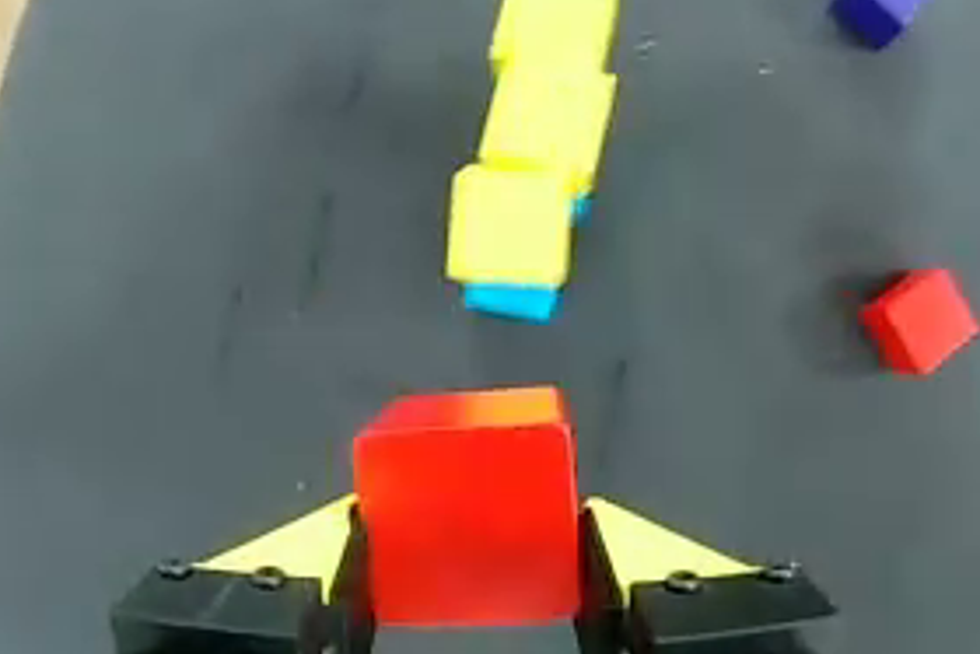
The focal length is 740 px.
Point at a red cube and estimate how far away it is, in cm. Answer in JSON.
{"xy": [463, 477], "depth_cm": 9.9}
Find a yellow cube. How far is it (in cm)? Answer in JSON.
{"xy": [512, 215], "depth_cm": 20.1}
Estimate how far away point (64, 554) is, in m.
0.30
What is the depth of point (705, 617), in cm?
7.4
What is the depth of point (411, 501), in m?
0.10
